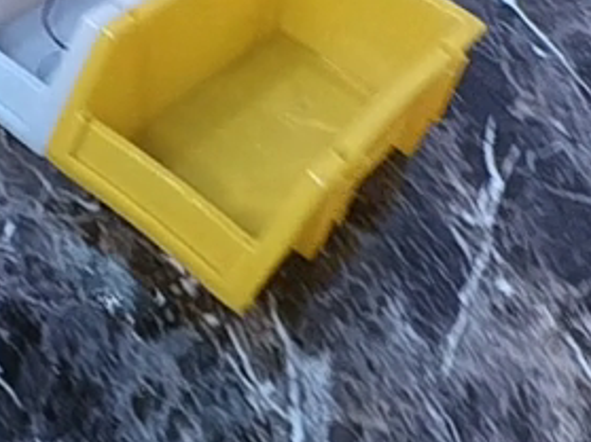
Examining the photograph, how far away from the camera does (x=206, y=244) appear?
0.29 metres

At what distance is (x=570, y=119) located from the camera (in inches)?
17.05

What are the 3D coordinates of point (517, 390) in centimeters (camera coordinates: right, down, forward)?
(10.5, 7.7, 32.3)

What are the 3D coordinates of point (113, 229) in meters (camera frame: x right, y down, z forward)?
(-0.086, 0.003, 0.335)

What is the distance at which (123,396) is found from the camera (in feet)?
0.95

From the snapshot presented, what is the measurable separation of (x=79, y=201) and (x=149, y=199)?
0.06 meters

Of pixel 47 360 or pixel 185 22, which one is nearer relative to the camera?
pixel 47 360

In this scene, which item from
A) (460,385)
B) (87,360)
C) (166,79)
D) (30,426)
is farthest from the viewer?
(166,79)

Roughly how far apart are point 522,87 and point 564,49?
6.4cm

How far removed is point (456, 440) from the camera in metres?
0.30

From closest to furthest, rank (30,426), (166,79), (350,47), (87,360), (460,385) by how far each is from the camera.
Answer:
(30,426) → (87,360) → (460,385) → (166,79) → (350,47)

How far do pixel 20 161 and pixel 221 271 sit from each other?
0.13m

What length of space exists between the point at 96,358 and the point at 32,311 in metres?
0.04

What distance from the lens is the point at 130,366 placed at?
29.8 cm

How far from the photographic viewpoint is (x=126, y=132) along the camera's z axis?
35.0 centimetres

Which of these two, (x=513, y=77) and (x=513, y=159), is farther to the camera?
(x=513, y=77)

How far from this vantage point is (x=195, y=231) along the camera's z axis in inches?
11.61

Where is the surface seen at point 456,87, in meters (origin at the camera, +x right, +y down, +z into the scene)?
(0.097, -0.081, 0.428)

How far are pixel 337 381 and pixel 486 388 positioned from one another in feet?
0.23

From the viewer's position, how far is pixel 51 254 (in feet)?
1.06

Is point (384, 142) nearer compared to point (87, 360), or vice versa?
point (87, 360)

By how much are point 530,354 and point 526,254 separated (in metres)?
0.06

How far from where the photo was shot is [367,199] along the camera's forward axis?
0.37 m
